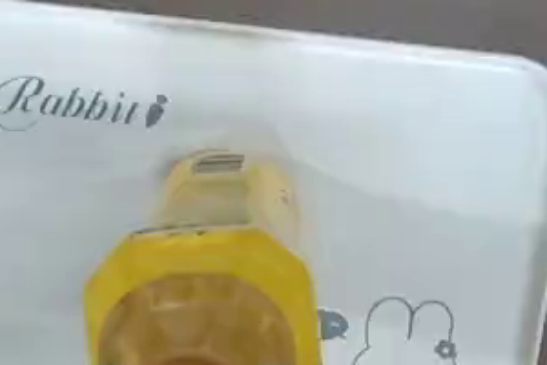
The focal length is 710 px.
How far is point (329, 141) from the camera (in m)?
0.34
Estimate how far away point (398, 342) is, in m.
0.35
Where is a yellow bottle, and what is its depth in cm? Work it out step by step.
Location: (203, 296)
Endpoints: (93, 360), (316, 330)
Apparent size = sqrt((316 - 93)^2 + (360 - 330)^2) = 225 px
Physical size: about 5.8 cm
Depth = focal length * physical size / apparent size = 710 * 5.8 / 225 = 18.3 cm
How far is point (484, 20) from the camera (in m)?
0.33
